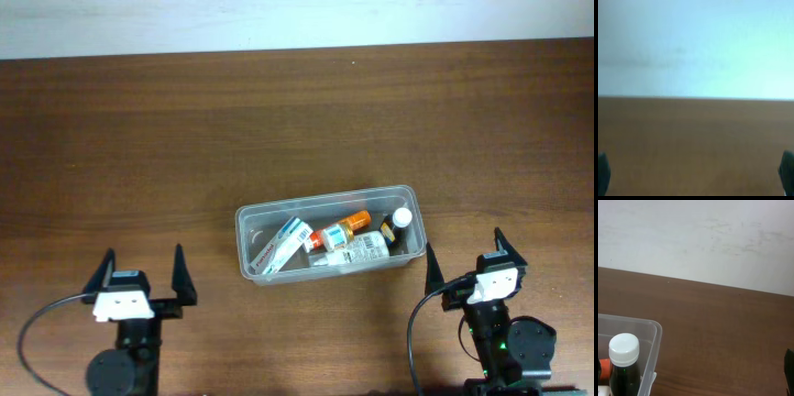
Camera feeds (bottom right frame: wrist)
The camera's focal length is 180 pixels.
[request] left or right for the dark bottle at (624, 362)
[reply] Left.
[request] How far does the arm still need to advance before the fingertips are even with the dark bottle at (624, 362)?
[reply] ~59 millimeters.
